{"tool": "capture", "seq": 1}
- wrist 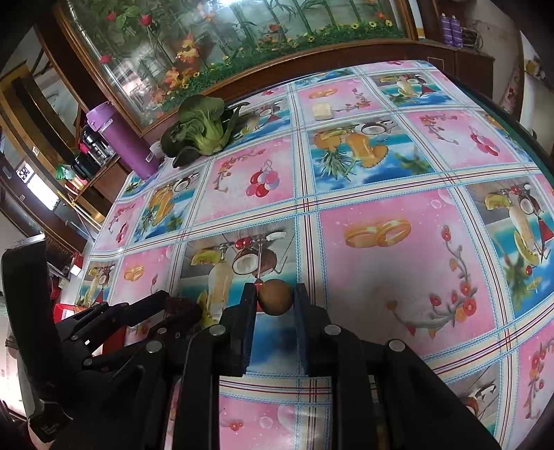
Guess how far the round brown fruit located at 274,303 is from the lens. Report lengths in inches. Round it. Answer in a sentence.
The range from the camera to the round brown fruit located at 274,303 is 4 inches.
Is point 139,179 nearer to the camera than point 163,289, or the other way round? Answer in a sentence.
In the comparison between point 163,289 and point 139,179, the closer to the camera is point 163,289.
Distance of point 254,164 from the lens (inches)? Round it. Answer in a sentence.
From the lens, point 254,164 is about 10 inches away.
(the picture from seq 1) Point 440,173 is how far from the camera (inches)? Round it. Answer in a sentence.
The depth at point 440,173 is 6 inches.
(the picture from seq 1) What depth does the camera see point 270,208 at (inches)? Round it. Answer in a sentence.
The camera sees point 270,208 at a depth of 8 inches.
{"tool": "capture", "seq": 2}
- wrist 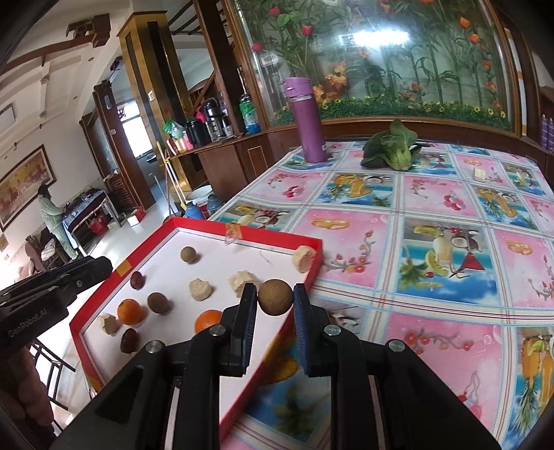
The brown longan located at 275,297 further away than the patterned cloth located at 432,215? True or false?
False
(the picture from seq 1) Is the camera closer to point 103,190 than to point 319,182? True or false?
False
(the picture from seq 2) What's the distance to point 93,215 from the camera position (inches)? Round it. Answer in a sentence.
Along the camera's viewing axis, point 93,215 is 114 inches out.
